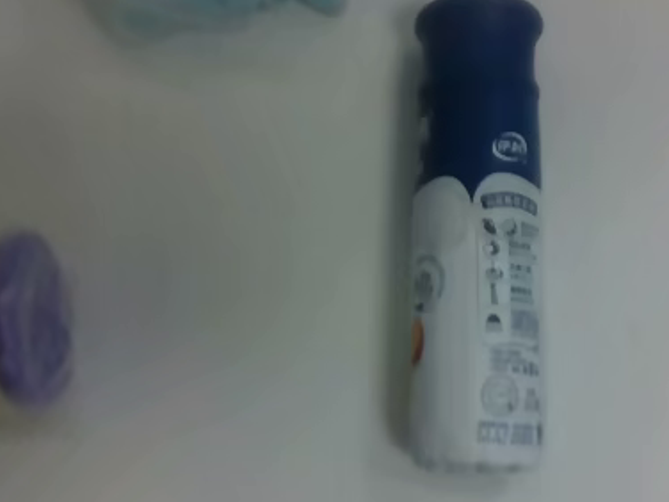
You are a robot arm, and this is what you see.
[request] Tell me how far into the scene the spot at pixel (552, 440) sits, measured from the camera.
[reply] About 39.5 centimeters.
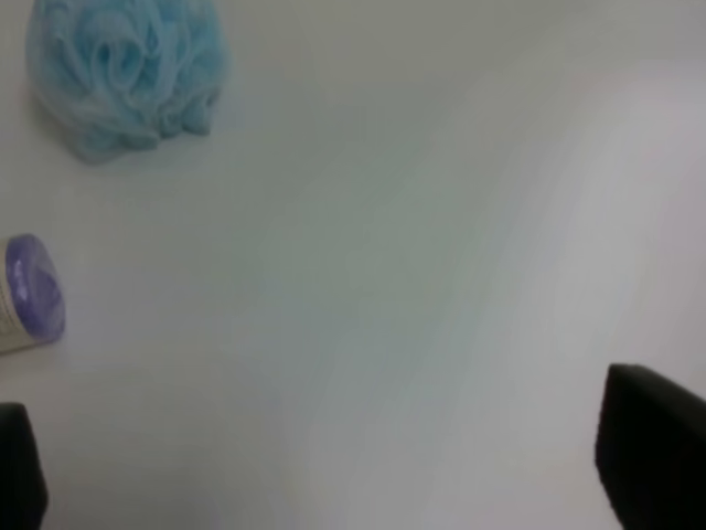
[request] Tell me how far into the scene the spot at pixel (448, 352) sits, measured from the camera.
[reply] About 40.2 centimeters.
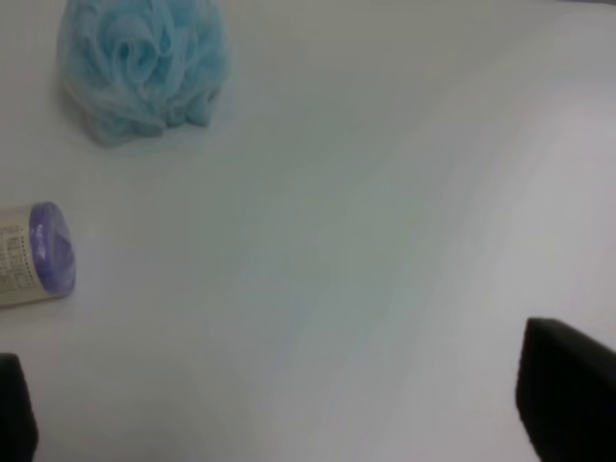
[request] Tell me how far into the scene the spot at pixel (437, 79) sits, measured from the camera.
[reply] About 53.6 centimeters.
